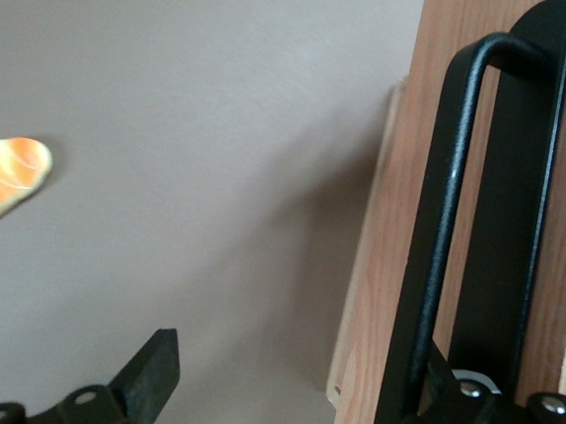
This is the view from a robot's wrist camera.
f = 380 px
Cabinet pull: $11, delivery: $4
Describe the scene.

A black handle is fixed to a wooden panel on the right, beside a plain grey surface. Dark gripper fingers come in from the bottom, and a small orange and cream object with a rounded end is partly visible at the left edge.

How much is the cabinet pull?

The cabinet pull costs $11.

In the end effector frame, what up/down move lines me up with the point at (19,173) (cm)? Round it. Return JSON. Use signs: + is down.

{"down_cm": -5}

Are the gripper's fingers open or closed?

Open, spread apart

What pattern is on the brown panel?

It has a fine wood grain pattern.

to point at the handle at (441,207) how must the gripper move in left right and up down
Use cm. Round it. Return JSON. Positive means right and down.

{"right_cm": 5, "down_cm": -5}

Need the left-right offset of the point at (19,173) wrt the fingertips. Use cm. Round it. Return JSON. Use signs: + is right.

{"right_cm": -20}

